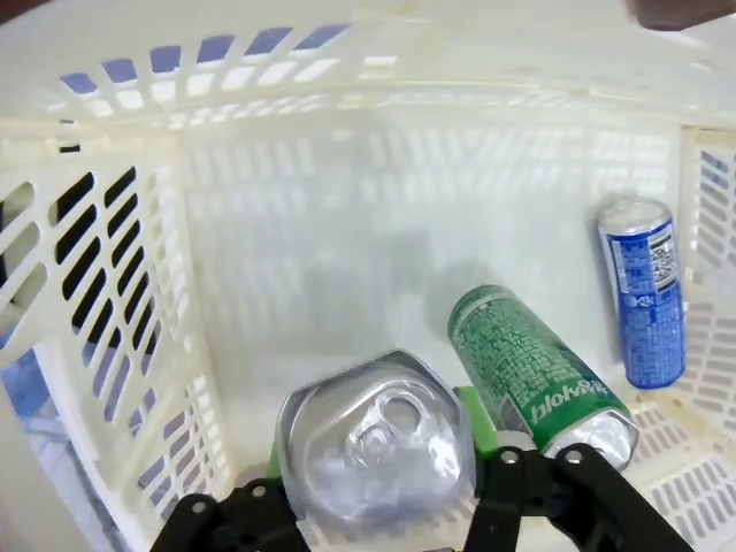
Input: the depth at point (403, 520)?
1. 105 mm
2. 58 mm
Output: 1
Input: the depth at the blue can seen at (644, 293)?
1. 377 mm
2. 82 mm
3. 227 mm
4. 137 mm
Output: 3
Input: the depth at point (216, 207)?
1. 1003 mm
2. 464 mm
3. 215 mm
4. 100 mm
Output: 3
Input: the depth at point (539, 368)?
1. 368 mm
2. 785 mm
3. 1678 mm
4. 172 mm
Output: 4
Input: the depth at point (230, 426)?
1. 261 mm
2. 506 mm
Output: 1
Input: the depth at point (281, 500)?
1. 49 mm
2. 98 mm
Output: 2
